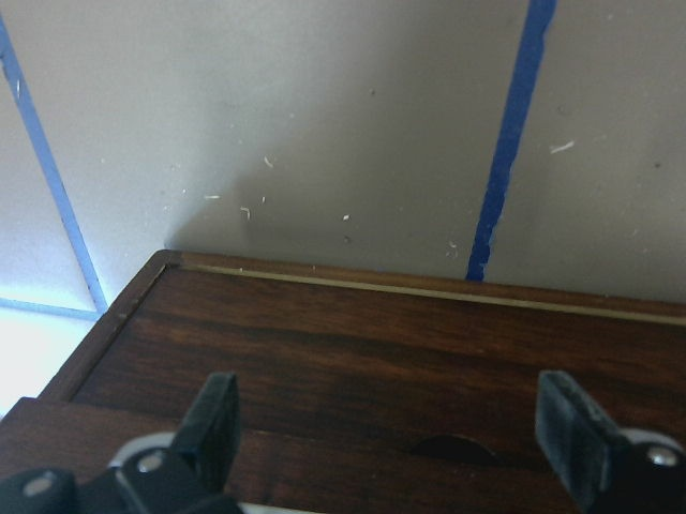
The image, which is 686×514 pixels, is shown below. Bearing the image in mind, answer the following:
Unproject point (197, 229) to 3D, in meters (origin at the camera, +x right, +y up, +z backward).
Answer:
(-0.087, 0.015, -0.283)

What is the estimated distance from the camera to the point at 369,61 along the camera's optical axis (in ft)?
0.689

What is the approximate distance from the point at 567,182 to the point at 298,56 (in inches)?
5.20

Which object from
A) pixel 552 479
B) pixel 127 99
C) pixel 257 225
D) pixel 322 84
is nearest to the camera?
pixel 552 479

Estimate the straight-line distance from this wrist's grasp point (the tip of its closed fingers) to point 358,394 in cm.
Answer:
5.7

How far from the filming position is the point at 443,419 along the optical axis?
20.3 centimetres

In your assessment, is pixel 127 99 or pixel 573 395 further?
pixel 127 99

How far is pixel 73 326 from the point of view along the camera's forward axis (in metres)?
0.360

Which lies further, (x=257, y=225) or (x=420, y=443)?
(x=257, y=225)

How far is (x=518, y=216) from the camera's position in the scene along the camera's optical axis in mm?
242

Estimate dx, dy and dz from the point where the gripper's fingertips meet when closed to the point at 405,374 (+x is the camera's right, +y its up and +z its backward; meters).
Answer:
(0.012, -0.014, -0.062)

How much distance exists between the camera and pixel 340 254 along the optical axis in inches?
10.85

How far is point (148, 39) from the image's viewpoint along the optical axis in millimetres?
221

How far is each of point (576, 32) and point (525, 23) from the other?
0.019m

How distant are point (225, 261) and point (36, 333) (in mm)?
197

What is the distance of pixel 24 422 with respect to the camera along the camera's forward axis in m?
0.195

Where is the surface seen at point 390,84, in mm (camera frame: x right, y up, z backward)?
(17, 73, -214)

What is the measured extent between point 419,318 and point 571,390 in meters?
0.123

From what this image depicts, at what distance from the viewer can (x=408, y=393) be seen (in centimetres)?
21.3

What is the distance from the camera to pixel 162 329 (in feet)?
0.795

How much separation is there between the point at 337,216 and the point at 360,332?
6.2 centimetres

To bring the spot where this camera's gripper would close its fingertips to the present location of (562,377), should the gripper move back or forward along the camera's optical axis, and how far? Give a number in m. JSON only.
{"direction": "back", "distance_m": 0.026}

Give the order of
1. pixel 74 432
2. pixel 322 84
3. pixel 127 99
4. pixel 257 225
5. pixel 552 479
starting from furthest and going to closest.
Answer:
1. pixel 257 225
2. pixel 127 99
3. pixel 322 84
4. pixel 74 432
5. pixel 552 479

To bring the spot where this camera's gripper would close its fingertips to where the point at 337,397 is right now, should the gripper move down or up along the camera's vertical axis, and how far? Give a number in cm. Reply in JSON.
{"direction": "down", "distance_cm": 2.1}

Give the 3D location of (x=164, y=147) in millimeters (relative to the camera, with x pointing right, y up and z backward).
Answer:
(-95, 55, -254)

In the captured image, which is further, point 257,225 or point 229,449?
point 257,225

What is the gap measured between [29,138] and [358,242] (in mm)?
184
